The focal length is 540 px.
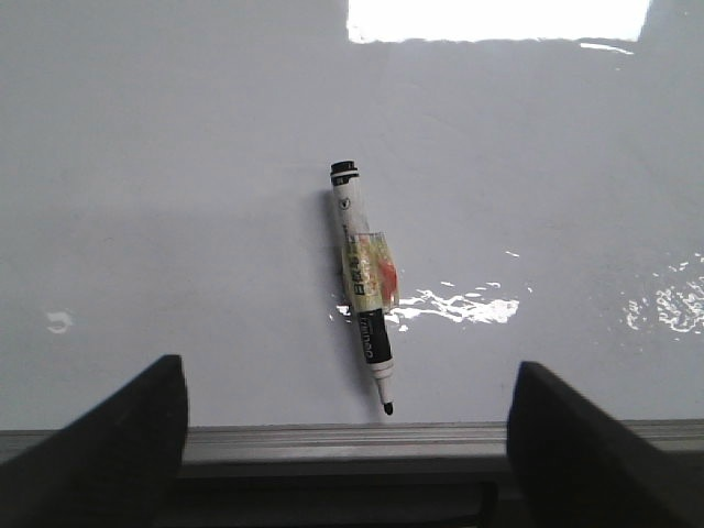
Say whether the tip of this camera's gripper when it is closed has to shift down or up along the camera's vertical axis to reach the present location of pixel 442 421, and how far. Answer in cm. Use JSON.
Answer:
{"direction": "down", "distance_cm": 6.9}

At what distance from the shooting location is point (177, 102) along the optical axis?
30.3cm

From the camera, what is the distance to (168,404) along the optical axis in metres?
0.102

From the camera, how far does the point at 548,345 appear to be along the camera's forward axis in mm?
316

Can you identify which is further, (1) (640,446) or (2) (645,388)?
(2) (645,388)

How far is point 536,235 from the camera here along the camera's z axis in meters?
0.318

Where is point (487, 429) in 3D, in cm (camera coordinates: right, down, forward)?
(7.7, 10.6, 30.9)

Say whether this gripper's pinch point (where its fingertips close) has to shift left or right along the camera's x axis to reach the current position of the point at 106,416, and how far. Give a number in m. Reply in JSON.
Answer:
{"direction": "left", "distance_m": 0.038}

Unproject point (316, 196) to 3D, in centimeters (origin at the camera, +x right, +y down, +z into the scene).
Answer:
(-2.1, -2.6, 30.7)

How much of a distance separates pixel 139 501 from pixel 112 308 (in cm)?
22.3

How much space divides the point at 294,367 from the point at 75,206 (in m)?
0.147

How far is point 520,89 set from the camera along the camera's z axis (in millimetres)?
321

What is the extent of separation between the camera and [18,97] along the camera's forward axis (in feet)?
0.970

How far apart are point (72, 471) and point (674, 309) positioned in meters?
0.341

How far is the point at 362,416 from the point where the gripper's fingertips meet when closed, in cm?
19.8

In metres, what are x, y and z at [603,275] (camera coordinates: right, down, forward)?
(0.147, 0.020, 0.321)

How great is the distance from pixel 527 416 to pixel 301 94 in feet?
0.796

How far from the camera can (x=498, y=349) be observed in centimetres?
31.3

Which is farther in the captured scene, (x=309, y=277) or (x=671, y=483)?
(x=309, y=277)

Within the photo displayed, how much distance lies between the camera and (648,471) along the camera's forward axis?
0.076 m

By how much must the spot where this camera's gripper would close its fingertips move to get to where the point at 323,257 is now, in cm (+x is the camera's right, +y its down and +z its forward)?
(-1.6, -2.4, 18.9)

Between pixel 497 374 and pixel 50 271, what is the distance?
253mm

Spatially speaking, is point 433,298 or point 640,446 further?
point 433,298

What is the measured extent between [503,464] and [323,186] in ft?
0.615

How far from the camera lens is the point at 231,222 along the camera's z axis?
30.2cm
